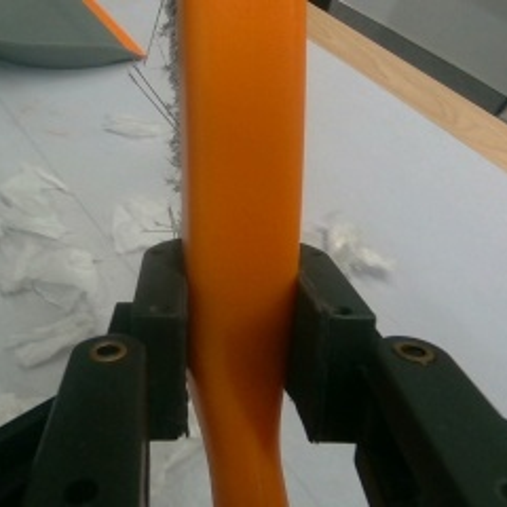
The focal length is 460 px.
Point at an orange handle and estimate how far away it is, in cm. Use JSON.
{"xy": [239, 36], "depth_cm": 7.7}
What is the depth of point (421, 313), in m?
0.275
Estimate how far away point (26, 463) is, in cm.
6.5
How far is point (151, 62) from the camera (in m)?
0.407
